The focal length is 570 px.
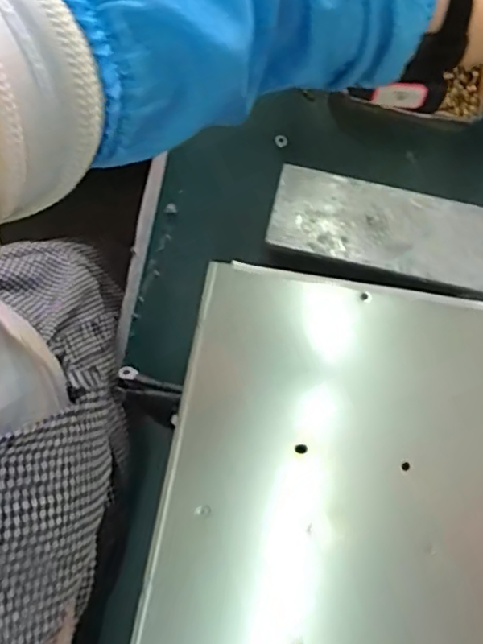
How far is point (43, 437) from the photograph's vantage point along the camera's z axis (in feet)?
0.906

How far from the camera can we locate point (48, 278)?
0.501m

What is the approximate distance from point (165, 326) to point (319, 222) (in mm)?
198

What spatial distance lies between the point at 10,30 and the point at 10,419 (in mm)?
153

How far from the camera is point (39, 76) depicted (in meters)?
0.185

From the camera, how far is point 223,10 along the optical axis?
227mm

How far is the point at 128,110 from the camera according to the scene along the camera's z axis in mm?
223

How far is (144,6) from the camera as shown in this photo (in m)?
0.202

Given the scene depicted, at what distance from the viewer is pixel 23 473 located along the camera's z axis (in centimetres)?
27.1

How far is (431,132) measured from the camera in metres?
0.498

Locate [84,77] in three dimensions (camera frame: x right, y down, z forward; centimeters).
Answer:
(-5.5, -8.8, 19.3)

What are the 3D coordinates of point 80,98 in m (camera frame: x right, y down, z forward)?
(-0.057, -0.081, 0.196)

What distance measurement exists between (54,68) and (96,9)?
0.035 metres

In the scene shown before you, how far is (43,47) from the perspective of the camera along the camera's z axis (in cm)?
18.3

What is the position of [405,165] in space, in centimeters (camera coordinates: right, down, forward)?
(15.5, -15.1, 50.8)
